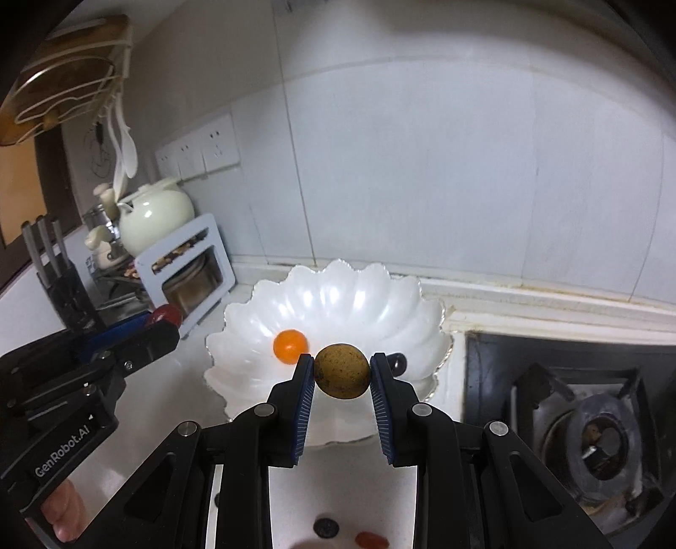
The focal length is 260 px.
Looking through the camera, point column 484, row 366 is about 28.0cm away.
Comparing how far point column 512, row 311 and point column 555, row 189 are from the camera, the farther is point column 512, row 311.
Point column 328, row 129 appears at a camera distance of 30.5cm.
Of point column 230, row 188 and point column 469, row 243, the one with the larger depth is point column 230, row 188.
